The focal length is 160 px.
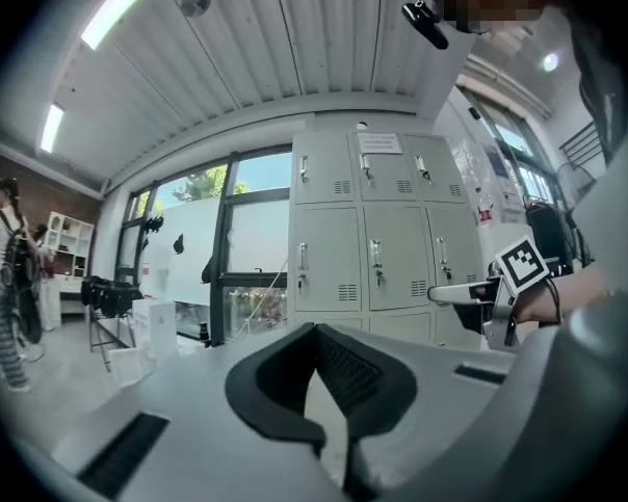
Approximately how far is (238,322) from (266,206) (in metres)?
1.18

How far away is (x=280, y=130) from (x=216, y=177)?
0.97 meters

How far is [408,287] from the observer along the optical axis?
1.843 ft

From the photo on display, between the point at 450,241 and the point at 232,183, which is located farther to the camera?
the point at 232,183

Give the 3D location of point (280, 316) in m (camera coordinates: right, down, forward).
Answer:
(-0.300, 0.582, 1.325)

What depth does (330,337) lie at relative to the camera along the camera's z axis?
90 mm

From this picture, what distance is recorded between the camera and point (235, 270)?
4.699 feet

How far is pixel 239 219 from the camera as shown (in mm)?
1531

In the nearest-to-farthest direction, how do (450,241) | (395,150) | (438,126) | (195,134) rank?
(450,241) < (395,150) < (438,126) < (195,134)

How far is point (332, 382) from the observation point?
0.09m

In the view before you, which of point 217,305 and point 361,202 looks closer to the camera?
point 361,202

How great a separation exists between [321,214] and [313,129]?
118.0 centimetres

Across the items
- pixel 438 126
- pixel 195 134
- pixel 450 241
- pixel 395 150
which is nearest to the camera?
pixel 450 241

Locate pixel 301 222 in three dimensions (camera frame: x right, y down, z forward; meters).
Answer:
(-0.055, -0.118, 0.655)

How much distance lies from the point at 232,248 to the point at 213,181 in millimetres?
977

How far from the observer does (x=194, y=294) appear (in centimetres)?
146.6

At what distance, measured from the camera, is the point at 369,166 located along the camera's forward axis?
668 mm

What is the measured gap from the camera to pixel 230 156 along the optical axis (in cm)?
163.7

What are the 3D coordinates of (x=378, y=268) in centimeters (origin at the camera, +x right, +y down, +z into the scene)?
(25.4, 6.9, 58.8)

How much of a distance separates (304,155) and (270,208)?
884 millimetres

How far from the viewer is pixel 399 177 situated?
2.109 ft

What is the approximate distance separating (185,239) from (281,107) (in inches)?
71.48

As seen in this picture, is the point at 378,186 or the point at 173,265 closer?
the point at 378,186
